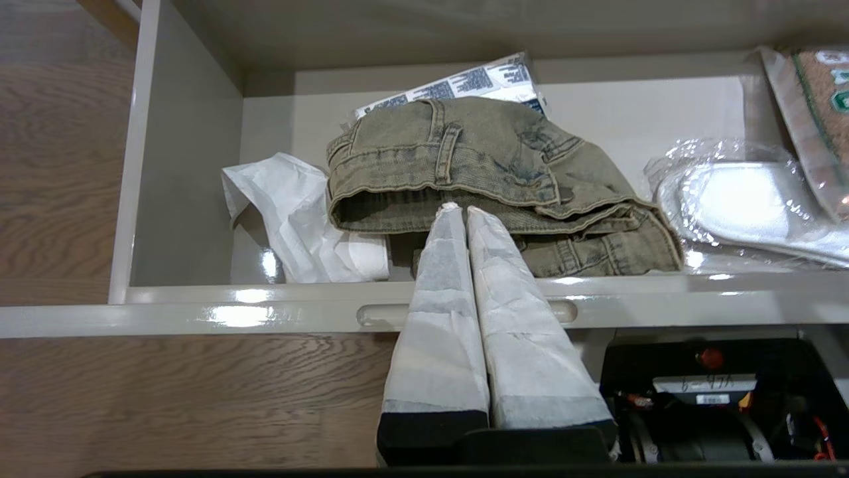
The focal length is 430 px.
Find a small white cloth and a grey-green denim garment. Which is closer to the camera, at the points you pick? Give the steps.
Small white cloth: at (326, 254), depth ≈ 40.0 cm
Grey-green denim garment: at (473, 151), depth ≈ 32.8 cm
Depths: 32.8 < 40.0
Answer: grey-green denim garment
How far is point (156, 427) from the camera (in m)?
0.83
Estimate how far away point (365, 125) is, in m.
0.37
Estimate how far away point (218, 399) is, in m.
0.84
